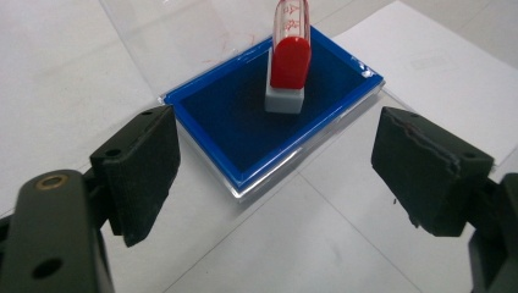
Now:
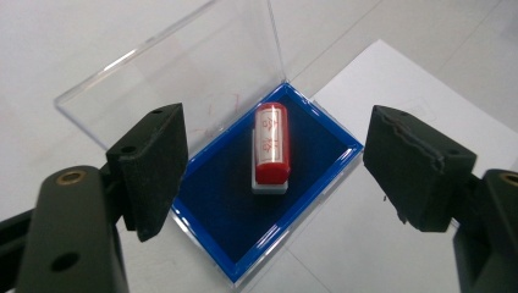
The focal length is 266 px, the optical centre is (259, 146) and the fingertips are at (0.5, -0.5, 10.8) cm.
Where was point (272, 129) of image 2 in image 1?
[293, 13]
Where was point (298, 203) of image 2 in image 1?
[313, 122]
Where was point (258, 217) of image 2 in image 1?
[269, 133]
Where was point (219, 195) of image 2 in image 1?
[229, 110]
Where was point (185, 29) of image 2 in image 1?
out of view
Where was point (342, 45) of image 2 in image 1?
[361, 3]
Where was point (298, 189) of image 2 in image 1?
[313, 111]
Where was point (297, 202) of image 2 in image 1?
[312, 122]
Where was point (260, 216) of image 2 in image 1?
[271, 132]
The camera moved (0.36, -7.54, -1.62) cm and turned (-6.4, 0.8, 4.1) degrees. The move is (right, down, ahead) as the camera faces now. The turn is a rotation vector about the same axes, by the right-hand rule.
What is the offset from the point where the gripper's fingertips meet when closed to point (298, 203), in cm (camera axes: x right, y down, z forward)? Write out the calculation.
Match in image 1: (313, 122)
Lens distortion: small
With the camera's turn undone = (313, 122) rotated by (6.4, -0.8, -4.1) degrees = (307, 88)
Disparity in y = 88 - 203 = -115 px
Pixels from centre = 88 - 146 = -58 px
Depth = (focal length * move down - pixels from centre * move ahead) / disparity = (266 * (-7.54) - (-58) * (-1.62)) / (-115) = (-2005.64 - 93.96) / (-115) = -2099.6 / (-115) = 18.3 cm
Right of the camera = (x - centre x) * depth / focal length = (298 - 259) * 18.3 / 266 = 2.7 cm
Down from the camera = (y - centre y) * depth / focal length = (203 - 146) * 18.3 / 266 = 3.9 cm
Offset = (right, down, depth) - fingertips = (2.7, 3.9, 18.3) - (0.5, -0.5, 10.8) = (2.2, 4.4, 7.5) cm
Between the fingers? no
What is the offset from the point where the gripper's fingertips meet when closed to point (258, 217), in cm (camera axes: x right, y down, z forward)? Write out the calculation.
Match in image 1: (269, 133)
Lens distortion: small
With the camera's turn undone = (269, 133) rotated by (6.4, -0.8, -4.1) degrees = (263, 102)
Disparity in y = 102 - 217 = -115 px
Pixels from centre = 102 - 146 = -44 px
Depth = (focal length * move down - pixels from centre * move ahead) / disparity = (266 * (-7.54) - (-44) * (-1.62)) / (-115) = (-2005.64 - 71.28) / (-115) = -2076.92 / (-115) = 18.1 cm
Right of the camera = (x - centre x) * depth / focal length = (258 - 259) * 18.1 / 266 = -0.1 cm
Down from the camera = (y - centre y) * depth / focal length = (217 - 146) * 18.1 / 266 = 4.8 cm
Offset = (right, down, depth) - fingertips = (-0.1, 4.8, 18.1) - (0.5, -0.5, 10.8) = (-0.6, 5.3, 7.3) cm
Between the fingers? no
